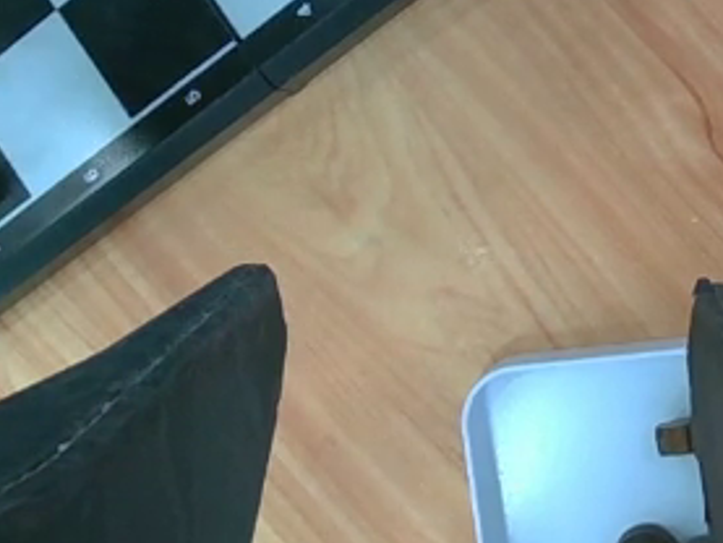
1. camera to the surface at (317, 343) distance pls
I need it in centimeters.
roughly 28.1 cm
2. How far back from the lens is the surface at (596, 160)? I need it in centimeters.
roughly 25.4 cm
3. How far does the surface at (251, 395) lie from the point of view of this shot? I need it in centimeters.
roughly 13.8 cm
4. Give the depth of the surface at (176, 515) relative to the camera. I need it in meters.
roughly 0.110 m
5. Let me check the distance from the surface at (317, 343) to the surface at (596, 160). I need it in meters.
roughly 0.082 m
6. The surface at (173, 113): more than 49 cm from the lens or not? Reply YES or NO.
NO
